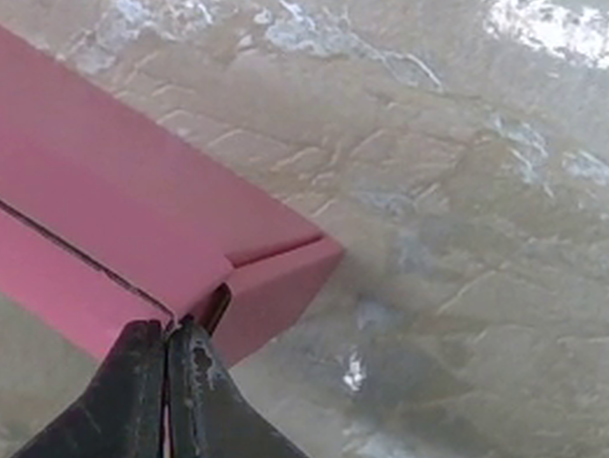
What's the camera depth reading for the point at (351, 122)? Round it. 22 centimeters
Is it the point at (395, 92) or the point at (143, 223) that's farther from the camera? the point at (395, 92)
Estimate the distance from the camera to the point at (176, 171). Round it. 20 centimeters
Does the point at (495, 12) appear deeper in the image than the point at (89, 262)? yes
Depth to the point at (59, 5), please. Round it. 24 centimeters
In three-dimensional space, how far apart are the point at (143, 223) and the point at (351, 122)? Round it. 8 centimeters
